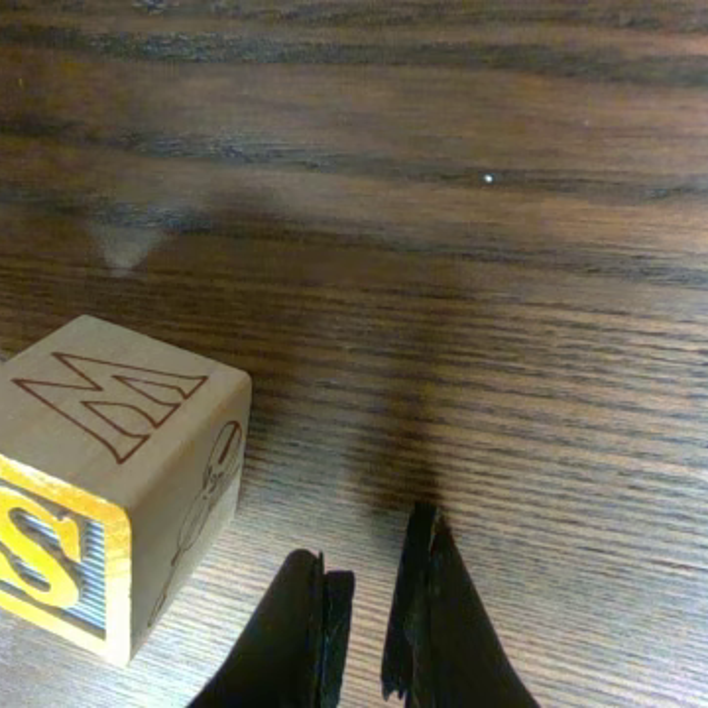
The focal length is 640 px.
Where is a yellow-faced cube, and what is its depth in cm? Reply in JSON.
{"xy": [85, 453], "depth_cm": 7.2}
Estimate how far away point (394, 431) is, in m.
0.09
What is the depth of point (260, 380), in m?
0.09
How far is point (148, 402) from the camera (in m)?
0.08
